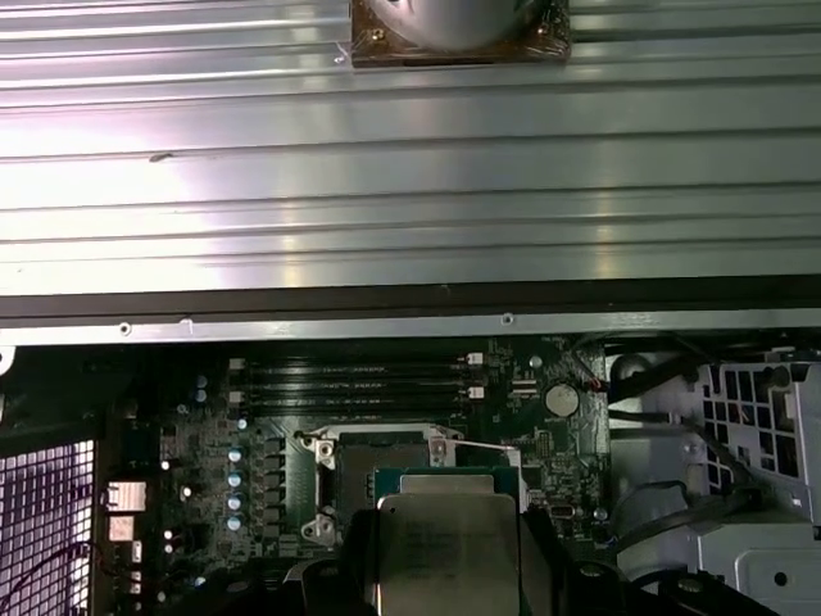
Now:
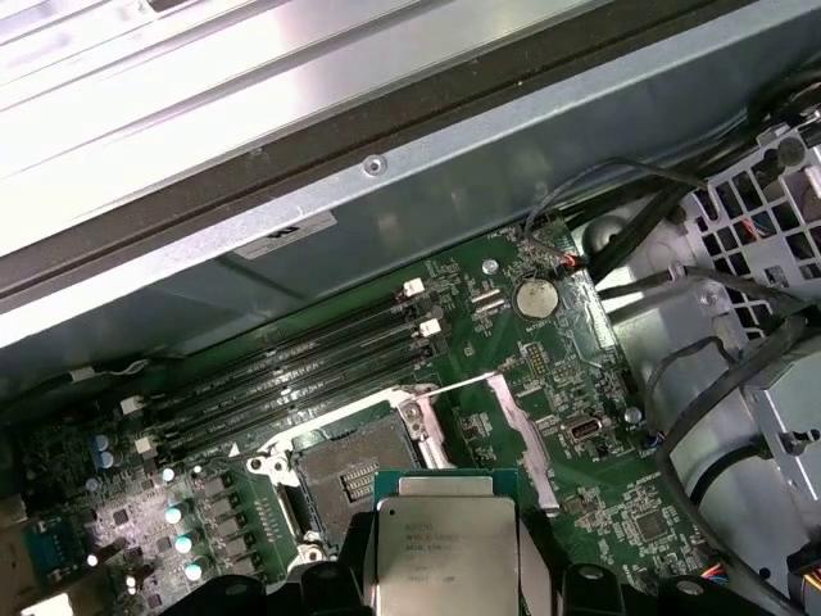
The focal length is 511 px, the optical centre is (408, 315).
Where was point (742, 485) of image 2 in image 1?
hidden
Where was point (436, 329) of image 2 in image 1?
[481, 395]
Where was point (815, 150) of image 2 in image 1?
[796, 384]
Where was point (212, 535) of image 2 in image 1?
[255, 481]
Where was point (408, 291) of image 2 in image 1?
[470, 360]
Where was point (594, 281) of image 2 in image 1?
[609, 402]
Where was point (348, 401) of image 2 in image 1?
[393, 421]
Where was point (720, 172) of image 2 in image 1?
[732, 362]
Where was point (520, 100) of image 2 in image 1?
[608, 314]
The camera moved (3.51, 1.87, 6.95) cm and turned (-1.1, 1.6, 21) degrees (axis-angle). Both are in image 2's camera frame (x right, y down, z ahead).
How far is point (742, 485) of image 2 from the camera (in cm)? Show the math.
Match in image 1: hidden, so can't triangulate
Depth by eye ≈ 25.5 cm
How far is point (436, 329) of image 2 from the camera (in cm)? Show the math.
Match in image 1: (481, 395)
Lens distortion: small
Without the rotation = (481, 395) rotated by (1.1, -1.6, -21) degrees = (489, 356)
Parallax in x = 489 − 436 = 53 px
Pixels from centre = 489 − 408 = 81 px
Depth = (focal length × move right − pixels from centre × move ahead) ÷ parallax = (511 × 3.51 − 81 × 6.95) ÷ 53 = (1793.61 − 562.95) ÷ 53 = 1230.66 ÷ 53 = 23.2 cm
